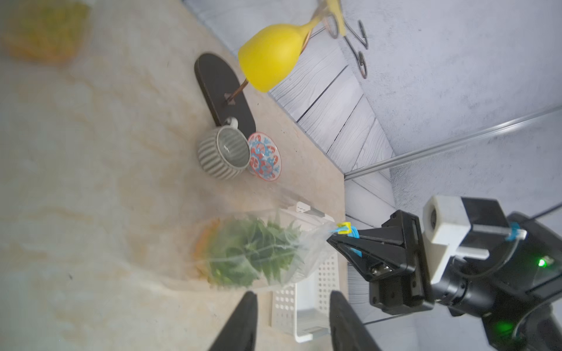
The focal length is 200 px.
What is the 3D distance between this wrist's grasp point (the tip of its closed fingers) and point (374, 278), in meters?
0.169

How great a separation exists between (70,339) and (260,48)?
0.439m

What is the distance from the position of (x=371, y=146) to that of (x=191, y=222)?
2.623ft

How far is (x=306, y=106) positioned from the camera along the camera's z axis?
73.6 cm

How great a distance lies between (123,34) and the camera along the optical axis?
1.134ft

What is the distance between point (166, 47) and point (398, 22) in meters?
0.564

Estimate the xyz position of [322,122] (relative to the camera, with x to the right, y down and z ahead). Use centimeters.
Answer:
(13.9, -24.1, 78.8)

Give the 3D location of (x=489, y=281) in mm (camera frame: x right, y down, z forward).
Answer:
(210, 92, 204)

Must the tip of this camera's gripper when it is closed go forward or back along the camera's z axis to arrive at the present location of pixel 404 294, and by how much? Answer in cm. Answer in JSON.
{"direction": "forward", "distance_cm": 10.5}

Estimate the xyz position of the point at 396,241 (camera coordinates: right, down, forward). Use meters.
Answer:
(0.116, 0.054, 0.210)

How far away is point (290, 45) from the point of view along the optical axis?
0.307 meters

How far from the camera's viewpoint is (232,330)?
2.71 inches

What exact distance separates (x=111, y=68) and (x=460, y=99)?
935 mm

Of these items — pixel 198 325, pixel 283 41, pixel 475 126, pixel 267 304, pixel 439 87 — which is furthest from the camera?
pixel 475 126

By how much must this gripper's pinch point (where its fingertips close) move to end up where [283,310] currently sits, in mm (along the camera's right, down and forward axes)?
(-10, 207, 339)

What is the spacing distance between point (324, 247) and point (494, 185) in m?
0.814

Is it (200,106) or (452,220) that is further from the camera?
(200,106)

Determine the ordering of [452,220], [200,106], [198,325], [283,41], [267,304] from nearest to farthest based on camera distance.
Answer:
[452,220] < [283,41] < [198,325] < [200,106] < [267,304]

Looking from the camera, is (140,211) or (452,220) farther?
(140,211)

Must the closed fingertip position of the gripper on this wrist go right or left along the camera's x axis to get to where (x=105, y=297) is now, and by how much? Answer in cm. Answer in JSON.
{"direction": "left", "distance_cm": 24.6}

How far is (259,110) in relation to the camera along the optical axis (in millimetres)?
595

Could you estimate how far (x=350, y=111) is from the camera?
29.16 inches

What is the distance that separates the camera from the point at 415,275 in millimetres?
198

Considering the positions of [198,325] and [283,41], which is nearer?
[283,41]

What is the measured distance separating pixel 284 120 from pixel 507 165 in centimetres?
78.7

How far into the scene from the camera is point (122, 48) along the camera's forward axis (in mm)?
340

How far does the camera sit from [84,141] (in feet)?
0.917
